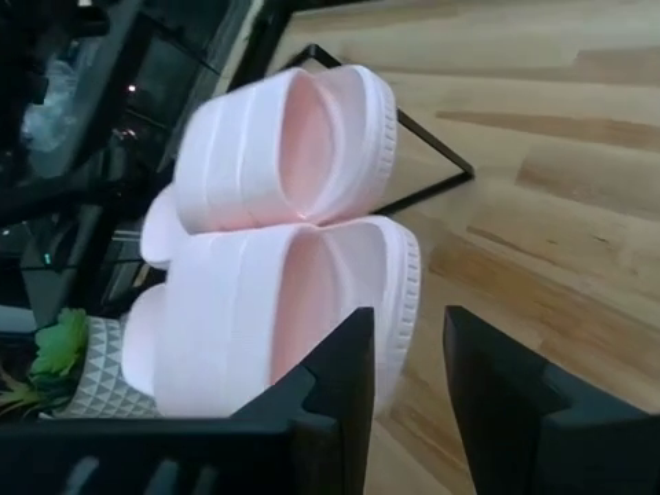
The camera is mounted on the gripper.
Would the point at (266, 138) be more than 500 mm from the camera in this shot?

no

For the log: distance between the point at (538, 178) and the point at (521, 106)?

70 mm

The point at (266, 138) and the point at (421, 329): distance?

217 mm

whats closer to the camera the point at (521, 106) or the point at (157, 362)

the point at (157, 362)

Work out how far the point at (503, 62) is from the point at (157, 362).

363 mm

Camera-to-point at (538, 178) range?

327 mm

